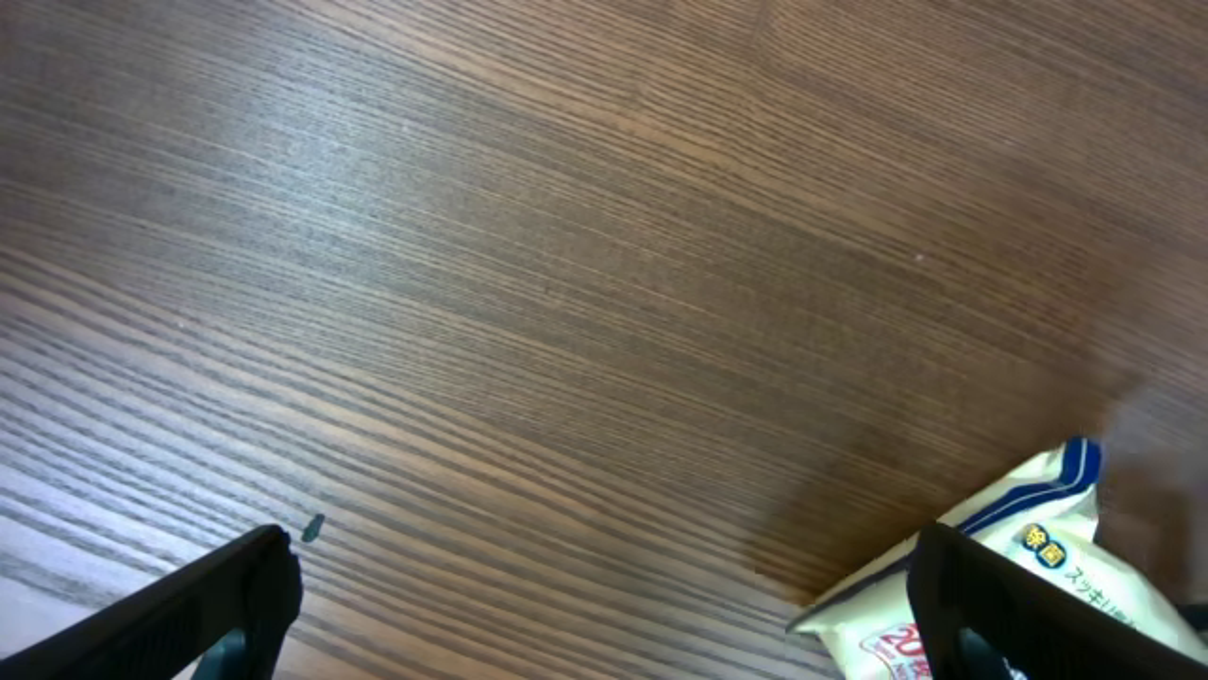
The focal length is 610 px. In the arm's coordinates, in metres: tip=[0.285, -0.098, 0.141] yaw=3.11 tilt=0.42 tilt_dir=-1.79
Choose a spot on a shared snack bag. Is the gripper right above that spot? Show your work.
Shared snack bag: at (854, 611)
Where the gripper would land: (570, 408)
Error right in the image ≈ 0.105 m
Error up in the image ≈ -0.071 m
Image right, in the arm's axes = (cos(yaw), sin(yaw)) = (cos(3.11), sin(3.11)) = (-1.000, 0.032)
Image up, in the arm's axes = (-sin(yaw), cos(yaw)) = (-0.032, -1.000)
Move = error right × image right + error up × image up = 0.105 × (-1.000, 0.032) + (-0.071) × (-0.032, -1.000) = (-0.103, 0.074) m
Target = tip + move = (0.285, -0.098) + (-0.103, 0.074) = (0.182, -0.024) m
Length of the move = √((-0.103)² + 0.074²) = 0.127 m
Lined up (within 0.02 m)? 0.127 ≥ 0.02, so no
